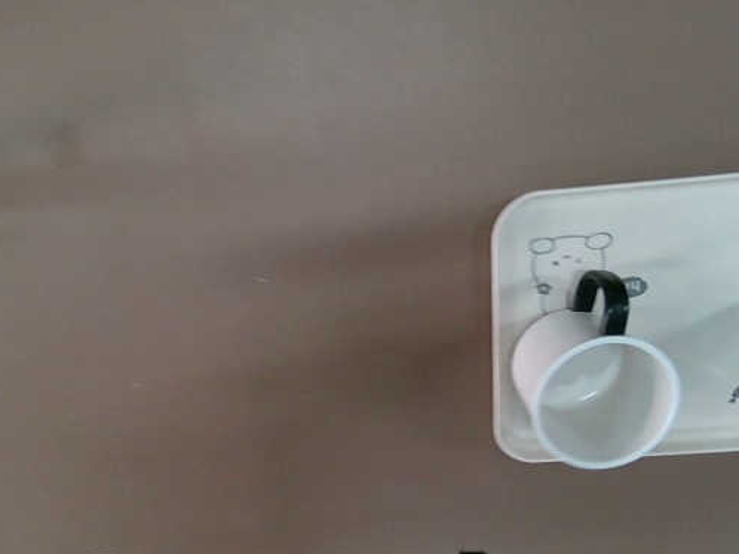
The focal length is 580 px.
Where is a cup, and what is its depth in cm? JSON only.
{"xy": [598, 391], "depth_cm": 46.2}
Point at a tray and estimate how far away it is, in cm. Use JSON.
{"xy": [698, 247], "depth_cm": 42.1}
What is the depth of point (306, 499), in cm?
51.3
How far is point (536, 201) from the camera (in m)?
0.42
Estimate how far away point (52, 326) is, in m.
0.47
